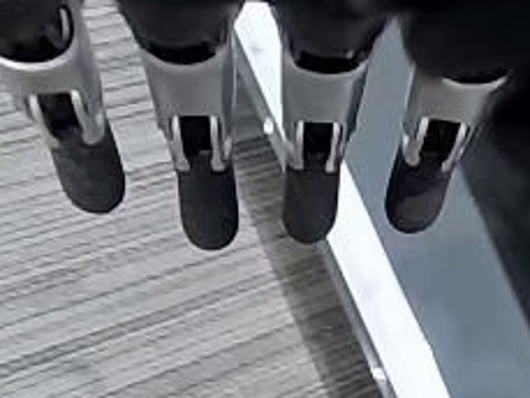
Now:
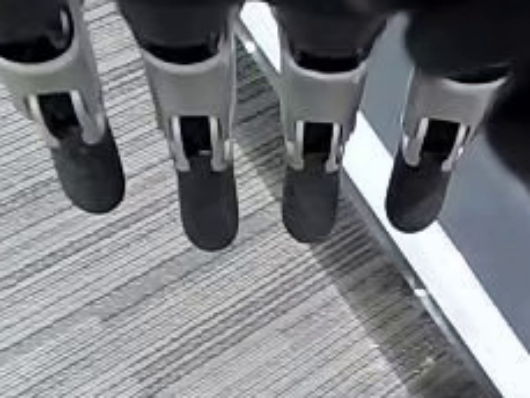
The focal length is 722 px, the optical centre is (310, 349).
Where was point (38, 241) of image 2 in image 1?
[41, 332]
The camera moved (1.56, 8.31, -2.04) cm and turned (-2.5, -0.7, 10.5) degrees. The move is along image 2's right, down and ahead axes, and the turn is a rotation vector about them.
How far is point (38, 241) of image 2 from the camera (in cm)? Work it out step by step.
Match in image 1: (41, 332)
Lens distortion: small
With the camera's turn undone = (41, 332) rotated by (2.5, 0.7, -10.5) degrees = (49, 349)
Shift in y = 349 - 241 = 108 px
Pixels from centre = 349 - 349 = 0 px
Depth = (focal length · move down - pixels from centre · move ahead) / shift = (722 · 8.31 - 0 · (-2.04)) / 108 = (5999.82 - 0) / 108 = 5999.82 / 108 = 55.6 cm
